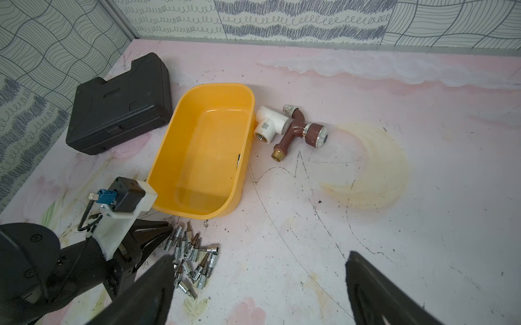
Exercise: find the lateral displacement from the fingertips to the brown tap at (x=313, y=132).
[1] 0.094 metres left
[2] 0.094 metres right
[2] 0.094 metres right
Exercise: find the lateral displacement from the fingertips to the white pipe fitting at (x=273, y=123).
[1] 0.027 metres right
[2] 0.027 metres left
[1] 0.027 metres right
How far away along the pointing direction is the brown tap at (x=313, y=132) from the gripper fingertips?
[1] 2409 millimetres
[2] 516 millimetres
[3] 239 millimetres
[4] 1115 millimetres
[3] 239 millimetres
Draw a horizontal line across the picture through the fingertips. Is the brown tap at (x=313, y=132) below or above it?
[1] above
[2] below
[1] above
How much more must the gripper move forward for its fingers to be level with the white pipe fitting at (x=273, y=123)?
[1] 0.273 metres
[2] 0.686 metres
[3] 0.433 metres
[1] 0.273 metres
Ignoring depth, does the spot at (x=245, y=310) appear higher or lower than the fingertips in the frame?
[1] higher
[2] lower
[2] lower
